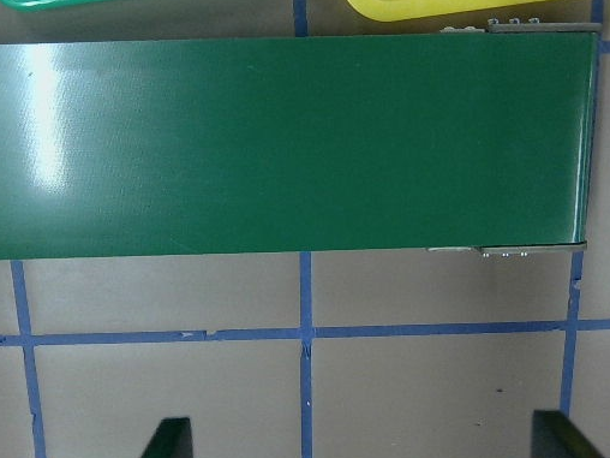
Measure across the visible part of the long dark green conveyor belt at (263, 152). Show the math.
True size ≈ 14.6 cm
Edge pixels: (260, 39), (266, 250)
Size in pixels = sqrt((266 - 260)^2 + (250 - 39)^2) = 211 px
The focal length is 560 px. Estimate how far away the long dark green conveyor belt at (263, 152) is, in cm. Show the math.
Distance = focal length * true size / size in pixels = 560 * 14.6 / 211 = 38.7 cm
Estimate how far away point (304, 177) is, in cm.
39.7
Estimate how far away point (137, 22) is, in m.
0.44
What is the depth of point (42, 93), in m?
0.38
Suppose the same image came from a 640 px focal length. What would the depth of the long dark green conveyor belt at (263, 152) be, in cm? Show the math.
Distance = focal length * true size / size in pixels = 640 * 14.6 / 211 = 44.3 cm
